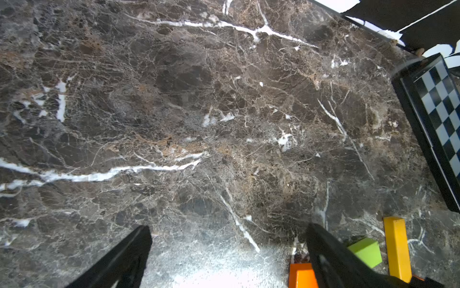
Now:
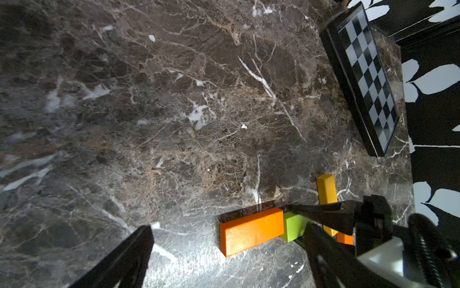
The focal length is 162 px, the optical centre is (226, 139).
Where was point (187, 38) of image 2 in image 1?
[282, 84]
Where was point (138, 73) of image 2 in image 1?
[250, 107]
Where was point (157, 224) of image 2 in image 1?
[250, 217]
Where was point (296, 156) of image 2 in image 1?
[363, 191]
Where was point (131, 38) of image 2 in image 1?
[249, 84]
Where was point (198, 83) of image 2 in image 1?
[287, 117]
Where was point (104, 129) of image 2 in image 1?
[228, 141]
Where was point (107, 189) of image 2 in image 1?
[225, 182]
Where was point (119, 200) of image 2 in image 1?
[230, 191]
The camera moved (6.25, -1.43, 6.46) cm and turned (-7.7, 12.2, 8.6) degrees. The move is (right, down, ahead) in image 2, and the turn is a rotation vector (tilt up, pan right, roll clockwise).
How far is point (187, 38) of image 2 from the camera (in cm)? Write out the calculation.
In image 1: (282, 84)
Lens distortion: small, but non-square pixels can throw off triangulation
Estimated depth ≈ 18.1 cm
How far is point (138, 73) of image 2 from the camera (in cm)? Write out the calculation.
In image 1: (250, 107)
Lens distortion: small
With the camera's turn undone = (250, 107) rotated by (7.7, -12.2, -8.6) degrees = (209, 83)
Shift in x = 209 − 138 = 71 px
Pixels from centre = 209 − 226 = -17 px
Depth = (focal length × move right − pixels from centre × move ahead) / shift = (162 × 6.25 − (-17) × 6.46) / 71 = (1012.5 − (-109.82)) / 71 = 1122.32 / 71 = 15.8 cm
